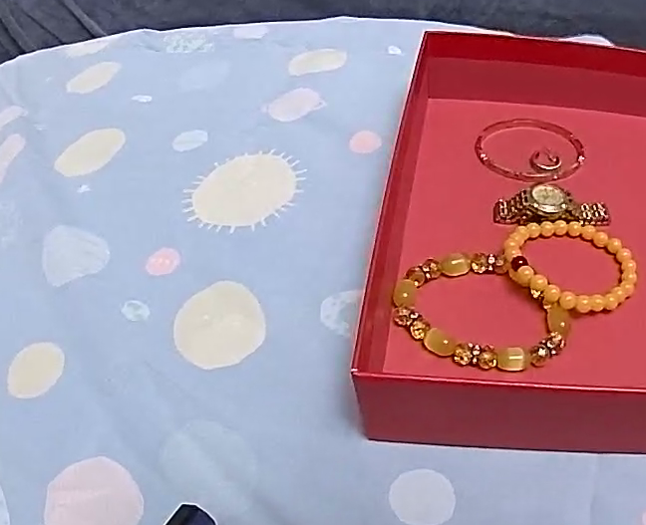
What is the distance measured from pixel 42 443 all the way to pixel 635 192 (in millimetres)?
325

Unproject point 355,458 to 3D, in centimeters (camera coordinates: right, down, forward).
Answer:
(1.1, 7.4, 22.5)

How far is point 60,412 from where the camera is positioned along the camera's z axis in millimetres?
259

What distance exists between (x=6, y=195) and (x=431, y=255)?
0.292m

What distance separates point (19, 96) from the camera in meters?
0.492

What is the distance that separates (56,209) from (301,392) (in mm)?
214

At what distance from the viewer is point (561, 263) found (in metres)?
0.275

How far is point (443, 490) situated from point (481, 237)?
0.131 m

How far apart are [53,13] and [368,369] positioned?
0.982 meters

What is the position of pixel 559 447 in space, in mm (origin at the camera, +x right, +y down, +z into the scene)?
(87, 69, 209)

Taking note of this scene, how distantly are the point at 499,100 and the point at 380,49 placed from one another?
0.116m

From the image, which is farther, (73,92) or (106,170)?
(73,92)

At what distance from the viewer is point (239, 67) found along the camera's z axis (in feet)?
1.476

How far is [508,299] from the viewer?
0.264 meters

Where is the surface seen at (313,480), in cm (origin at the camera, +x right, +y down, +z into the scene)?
(-0.5, 8.1, 22.1)

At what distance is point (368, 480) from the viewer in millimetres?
218

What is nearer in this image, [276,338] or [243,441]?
[243,441]

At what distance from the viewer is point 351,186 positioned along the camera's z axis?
33.3 cm

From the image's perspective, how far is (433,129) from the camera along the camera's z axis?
357mm

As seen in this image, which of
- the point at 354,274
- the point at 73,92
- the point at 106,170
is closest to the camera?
the point at 354,274

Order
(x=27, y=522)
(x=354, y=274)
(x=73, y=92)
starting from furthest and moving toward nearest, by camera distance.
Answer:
1. (x=73, y=92)
2. (x=354, y=274)
3. (x=27, y=522)

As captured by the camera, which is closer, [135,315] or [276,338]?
[276,338]

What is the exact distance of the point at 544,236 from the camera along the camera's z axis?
0.938 ft
